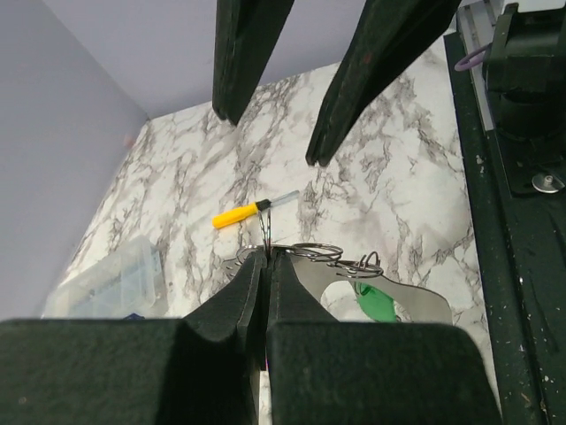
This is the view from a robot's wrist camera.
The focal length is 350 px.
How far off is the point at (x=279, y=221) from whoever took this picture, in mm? 504 millimetres from the camera.
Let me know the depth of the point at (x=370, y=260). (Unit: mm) Roughly 409 millimetres.
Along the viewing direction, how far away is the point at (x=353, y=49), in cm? Depth: 10.1 centimetres.
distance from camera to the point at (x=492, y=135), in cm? Depth: 43.5 centimetres.
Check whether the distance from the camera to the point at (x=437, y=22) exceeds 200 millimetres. No
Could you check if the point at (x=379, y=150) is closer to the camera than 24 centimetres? No
